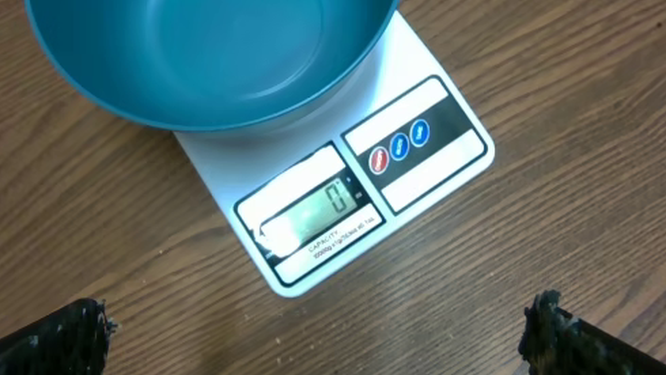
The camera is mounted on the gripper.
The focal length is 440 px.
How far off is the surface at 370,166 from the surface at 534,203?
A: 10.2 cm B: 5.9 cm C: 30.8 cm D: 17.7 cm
A: 10.2 cm
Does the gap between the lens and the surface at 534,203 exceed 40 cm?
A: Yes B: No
B: No
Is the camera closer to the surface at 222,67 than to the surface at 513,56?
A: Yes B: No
A: Yes
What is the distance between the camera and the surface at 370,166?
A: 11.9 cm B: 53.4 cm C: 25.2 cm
C: 25.2 cm
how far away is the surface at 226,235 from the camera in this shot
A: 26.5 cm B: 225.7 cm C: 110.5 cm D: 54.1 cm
A: 26.5 cm
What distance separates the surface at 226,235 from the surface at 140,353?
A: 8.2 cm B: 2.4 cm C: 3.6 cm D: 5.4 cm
A: 8.2 cm
